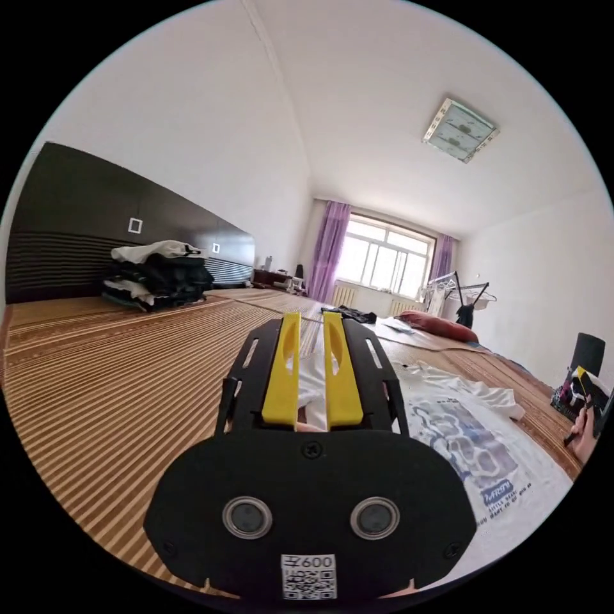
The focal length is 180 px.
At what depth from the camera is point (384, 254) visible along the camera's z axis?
399.2cm

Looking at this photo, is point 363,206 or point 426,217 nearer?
point 426,217

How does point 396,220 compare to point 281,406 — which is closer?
point 281,406

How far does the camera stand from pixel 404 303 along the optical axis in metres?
3.84

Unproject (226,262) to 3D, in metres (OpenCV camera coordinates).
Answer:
(-0.801, -0.496, 1.591)

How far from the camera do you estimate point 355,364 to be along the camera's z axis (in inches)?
3.29

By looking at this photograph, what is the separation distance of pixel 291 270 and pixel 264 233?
5.224 feet

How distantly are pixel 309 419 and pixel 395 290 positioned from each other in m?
4.28

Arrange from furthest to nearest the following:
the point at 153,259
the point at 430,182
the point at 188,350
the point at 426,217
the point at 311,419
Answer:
the point at 426,217, the point at 430,182, the point at 153,259, the point at 188,350, the point at 311,419

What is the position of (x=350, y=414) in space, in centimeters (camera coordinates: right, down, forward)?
(1.6, 3.9, 6.4)

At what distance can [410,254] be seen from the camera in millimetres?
3873

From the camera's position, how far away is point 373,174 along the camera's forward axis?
2.68 m

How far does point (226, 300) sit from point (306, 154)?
339.8 centimetres

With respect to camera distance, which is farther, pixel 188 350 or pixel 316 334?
pixel 316 334

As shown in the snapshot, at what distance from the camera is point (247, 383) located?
7.5cm

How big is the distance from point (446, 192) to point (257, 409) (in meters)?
3.91

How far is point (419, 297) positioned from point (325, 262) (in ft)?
7.79

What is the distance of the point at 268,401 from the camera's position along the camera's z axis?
0.07 m

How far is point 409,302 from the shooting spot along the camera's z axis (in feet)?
12.52

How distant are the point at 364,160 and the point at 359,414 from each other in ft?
12.12

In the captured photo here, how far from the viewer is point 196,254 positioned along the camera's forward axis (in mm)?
679

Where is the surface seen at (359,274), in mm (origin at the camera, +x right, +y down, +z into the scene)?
(1176, -948, 4107)

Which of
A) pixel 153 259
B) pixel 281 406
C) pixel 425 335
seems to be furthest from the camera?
pixel 425 335
